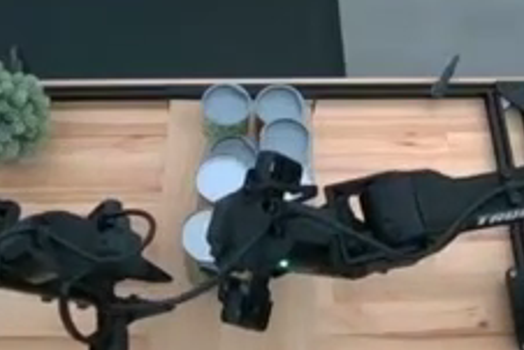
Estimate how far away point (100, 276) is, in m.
0.743
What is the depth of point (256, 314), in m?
0.737
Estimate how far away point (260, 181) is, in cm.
75.0
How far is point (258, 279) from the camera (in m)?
0.746
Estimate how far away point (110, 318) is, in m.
0.751
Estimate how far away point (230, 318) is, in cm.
72.4
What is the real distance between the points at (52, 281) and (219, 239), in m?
0.182
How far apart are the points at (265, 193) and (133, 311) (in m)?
0.185
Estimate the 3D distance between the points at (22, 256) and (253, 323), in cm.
23.4
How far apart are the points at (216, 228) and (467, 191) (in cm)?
22.6
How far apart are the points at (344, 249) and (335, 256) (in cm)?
2.7
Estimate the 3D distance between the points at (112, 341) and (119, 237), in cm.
10.4
